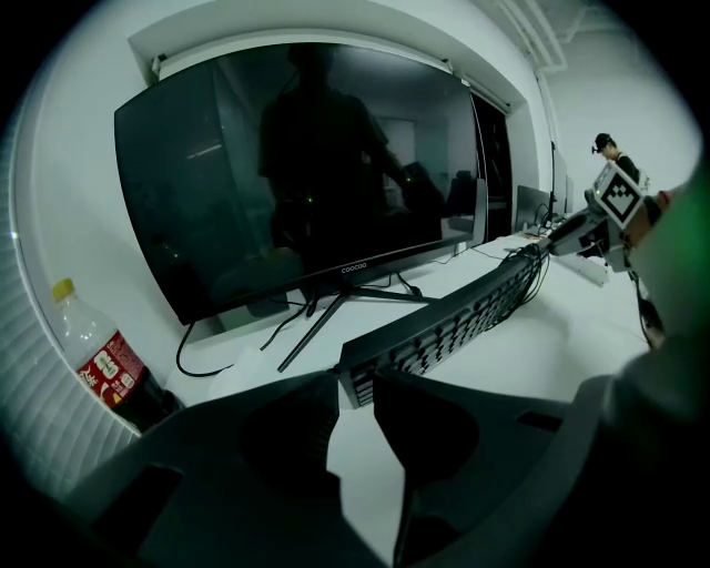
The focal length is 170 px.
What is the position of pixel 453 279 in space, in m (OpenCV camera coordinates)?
(0.253, -0.015, 0.394)

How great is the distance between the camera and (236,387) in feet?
0.696

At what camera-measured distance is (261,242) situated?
0.690 ft

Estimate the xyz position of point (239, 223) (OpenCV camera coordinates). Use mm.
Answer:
(-152, -81, 189)

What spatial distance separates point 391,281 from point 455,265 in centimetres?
21.1

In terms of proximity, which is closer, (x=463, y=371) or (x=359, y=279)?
(x=463, y=371)

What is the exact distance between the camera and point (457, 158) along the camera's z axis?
0.805 feet

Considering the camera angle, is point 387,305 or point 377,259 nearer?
point 377,259

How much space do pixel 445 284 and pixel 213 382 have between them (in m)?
0.522

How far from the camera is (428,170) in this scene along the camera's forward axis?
24.1cm

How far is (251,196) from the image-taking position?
0.592ft

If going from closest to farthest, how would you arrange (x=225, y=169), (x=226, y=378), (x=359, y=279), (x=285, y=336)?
(x=225, y=169), (x=226, y=378), (x=285, y=336), (x=359, y=279)

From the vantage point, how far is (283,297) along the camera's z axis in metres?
0.349

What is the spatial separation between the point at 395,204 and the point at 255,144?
0.216m

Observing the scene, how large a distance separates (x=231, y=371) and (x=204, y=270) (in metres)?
0.169

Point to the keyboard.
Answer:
(465,311)

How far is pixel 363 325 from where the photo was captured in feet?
1.005

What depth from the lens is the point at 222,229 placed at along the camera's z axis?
0.184 metres
